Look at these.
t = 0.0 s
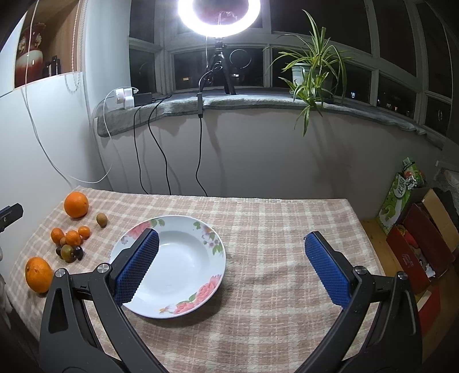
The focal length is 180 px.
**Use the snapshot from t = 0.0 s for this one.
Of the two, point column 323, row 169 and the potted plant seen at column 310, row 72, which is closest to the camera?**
the potted plant seen at column 310, row 72

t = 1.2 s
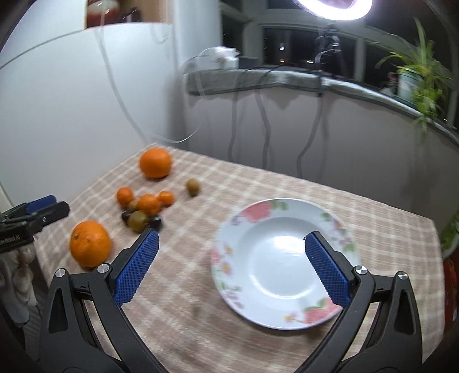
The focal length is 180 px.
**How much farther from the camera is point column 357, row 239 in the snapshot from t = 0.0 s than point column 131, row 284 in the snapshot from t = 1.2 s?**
0.187 meters

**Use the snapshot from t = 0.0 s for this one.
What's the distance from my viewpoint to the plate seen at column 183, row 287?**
roughly 0.205 meters

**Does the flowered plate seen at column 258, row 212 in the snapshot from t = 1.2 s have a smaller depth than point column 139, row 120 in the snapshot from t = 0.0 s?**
yes

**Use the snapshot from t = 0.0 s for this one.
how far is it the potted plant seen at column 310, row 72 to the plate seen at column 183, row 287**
roughly 0.462 meters

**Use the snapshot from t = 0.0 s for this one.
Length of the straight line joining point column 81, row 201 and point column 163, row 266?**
roughly 0.279 meters

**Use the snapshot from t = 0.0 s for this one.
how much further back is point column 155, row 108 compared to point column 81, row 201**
roughly 0.144 meters

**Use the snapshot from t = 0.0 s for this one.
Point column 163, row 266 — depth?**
roughly 0.234 meters

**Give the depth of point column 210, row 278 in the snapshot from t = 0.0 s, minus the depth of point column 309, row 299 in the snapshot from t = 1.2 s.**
0.051 meters

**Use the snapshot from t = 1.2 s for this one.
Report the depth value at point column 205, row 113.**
roughly 0.564 meters

